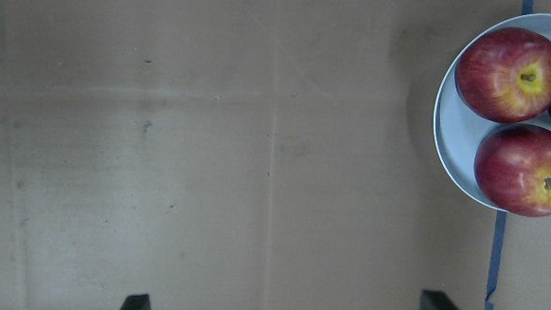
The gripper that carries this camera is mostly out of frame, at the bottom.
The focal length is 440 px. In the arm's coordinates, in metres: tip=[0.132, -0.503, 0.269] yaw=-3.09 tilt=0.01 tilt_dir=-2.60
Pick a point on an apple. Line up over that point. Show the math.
Apple: at (504, 72)
Spot straight below the gripper: (261, 177)
Offset right in the picture ~ 0.189 m
Offset up in the picture ~ 0.092 m
Picture right, in the arm's axes = (cos(yaw), sin(yaw)) = (cos(-3.09), sin(-3.09)) = (-0.999, -0.052)
Picture up, in the arm's axes = (-sin(yaw), cos(yaw)) = (0.052, -0.999)
Move = offset right * picture right + offset up * picture up = 0.189 * (-0.999, -0.052) + 0.092 * (0.052, -0.999) = (-0.184, -0.102) m
Goal = tip + move = (0.132, -0.503) + (-0.184, -0.102) = (-0.052, -0.605) m
Distance to move = sqrt((-0.184)**2 + (-0.102)**2) = 0.210 m
Lined up to begin with (within 0.02 m)? 0.210 >= 0.02, so no
